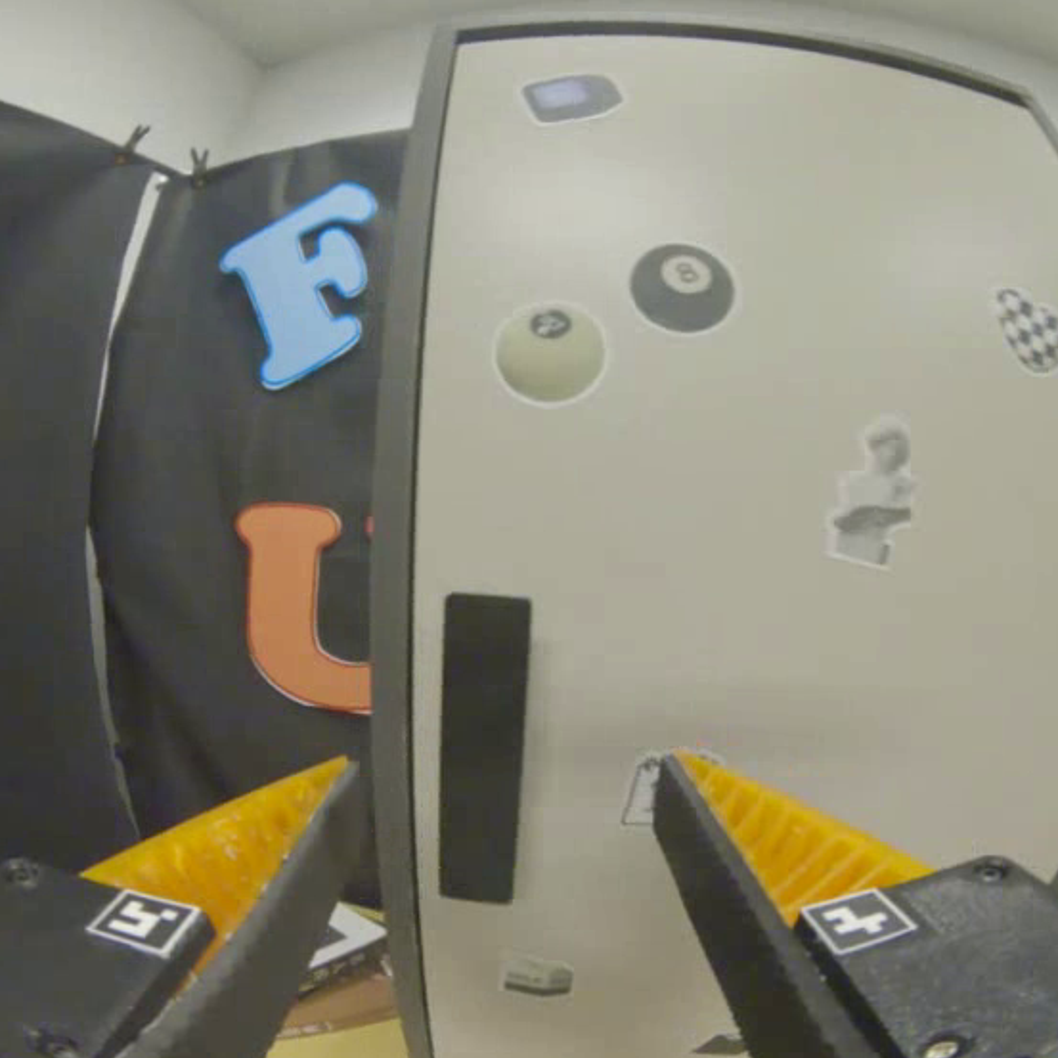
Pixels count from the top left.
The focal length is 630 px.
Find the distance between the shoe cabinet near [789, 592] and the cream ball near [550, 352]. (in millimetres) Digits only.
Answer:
143
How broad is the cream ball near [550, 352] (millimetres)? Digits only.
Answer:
45
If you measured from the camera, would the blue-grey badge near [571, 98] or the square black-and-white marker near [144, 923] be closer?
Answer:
square black-and-white marker
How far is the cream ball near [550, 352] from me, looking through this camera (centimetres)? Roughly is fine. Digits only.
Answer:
24
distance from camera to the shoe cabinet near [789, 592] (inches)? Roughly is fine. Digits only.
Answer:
9
